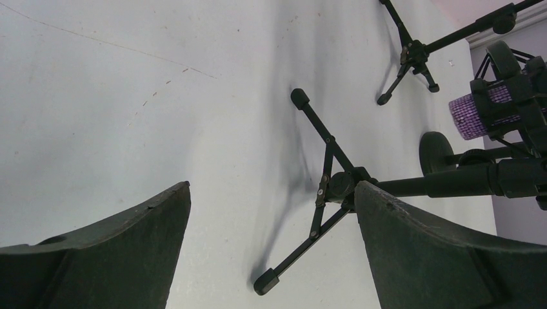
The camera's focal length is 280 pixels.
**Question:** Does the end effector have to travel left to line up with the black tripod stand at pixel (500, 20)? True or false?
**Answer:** false

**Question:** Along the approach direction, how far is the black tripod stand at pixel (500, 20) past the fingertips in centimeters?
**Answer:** 27.1

